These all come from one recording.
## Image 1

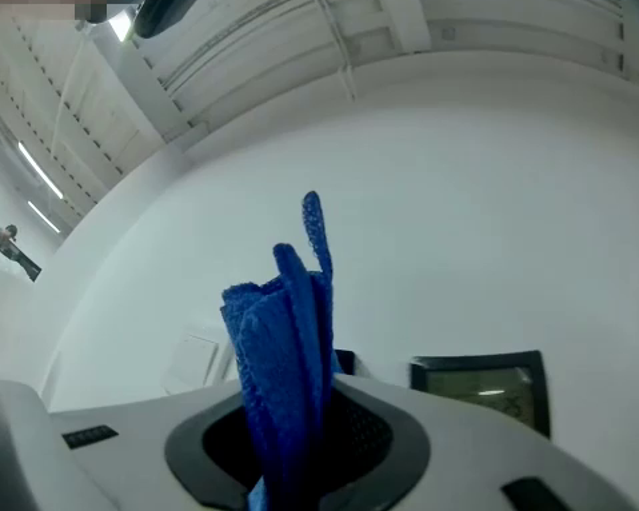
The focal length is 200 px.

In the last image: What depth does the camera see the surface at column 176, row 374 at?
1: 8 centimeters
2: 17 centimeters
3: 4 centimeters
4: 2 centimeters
2
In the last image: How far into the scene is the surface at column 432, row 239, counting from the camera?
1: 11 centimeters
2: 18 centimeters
2
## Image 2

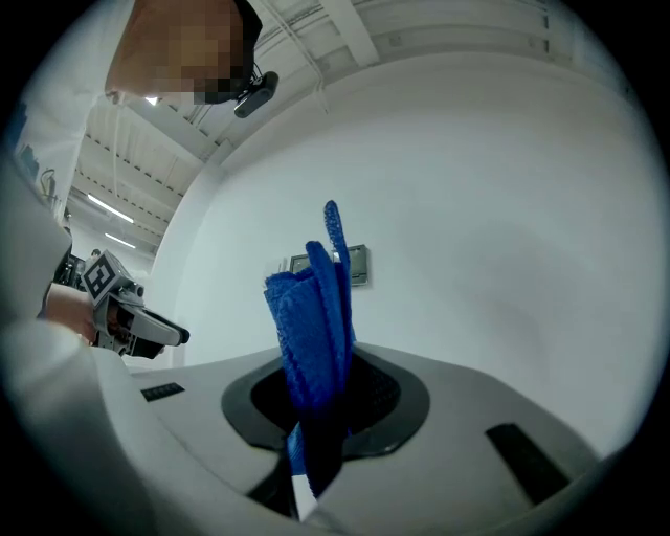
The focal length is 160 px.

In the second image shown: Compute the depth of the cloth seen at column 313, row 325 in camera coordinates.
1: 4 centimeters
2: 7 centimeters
2
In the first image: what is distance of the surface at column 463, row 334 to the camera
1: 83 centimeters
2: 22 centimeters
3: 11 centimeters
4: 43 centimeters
3
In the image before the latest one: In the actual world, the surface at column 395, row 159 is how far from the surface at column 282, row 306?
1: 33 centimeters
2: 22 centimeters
1
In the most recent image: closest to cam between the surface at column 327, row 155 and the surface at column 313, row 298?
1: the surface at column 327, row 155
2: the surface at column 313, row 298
2
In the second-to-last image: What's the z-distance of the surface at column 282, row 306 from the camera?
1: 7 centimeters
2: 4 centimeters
1
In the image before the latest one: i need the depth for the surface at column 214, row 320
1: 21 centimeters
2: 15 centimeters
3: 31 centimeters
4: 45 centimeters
1
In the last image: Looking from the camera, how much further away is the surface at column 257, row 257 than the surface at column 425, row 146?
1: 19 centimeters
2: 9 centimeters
1
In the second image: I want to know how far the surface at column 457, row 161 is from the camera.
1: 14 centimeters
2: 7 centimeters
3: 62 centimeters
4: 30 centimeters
4
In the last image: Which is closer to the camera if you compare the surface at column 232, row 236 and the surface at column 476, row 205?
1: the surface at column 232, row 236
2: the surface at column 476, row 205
2
